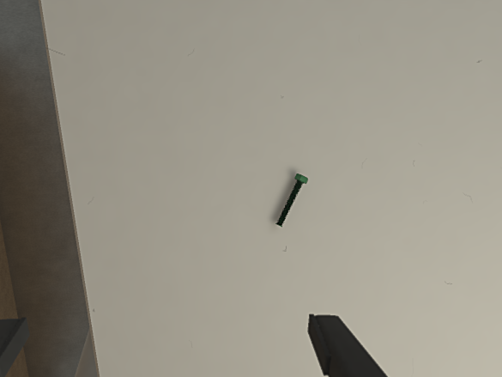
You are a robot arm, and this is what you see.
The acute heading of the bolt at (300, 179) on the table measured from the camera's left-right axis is 63°.
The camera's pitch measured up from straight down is 16°.
